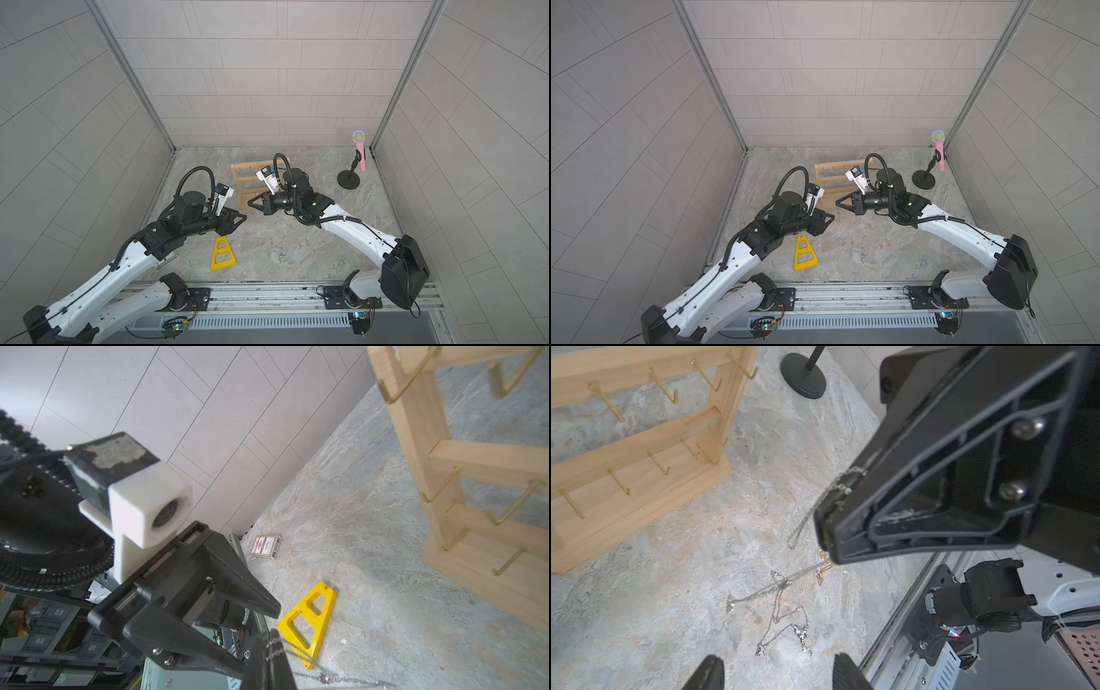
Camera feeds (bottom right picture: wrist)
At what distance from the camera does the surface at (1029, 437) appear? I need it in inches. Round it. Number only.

4

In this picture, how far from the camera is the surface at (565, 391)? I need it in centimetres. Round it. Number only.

13

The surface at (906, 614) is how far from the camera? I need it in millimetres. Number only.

465

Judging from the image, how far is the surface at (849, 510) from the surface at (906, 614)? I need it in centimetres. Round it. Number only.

43

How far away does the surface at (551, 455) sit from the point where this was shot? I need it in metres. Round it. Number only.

0.24

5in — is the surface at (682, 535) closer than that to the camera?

No.

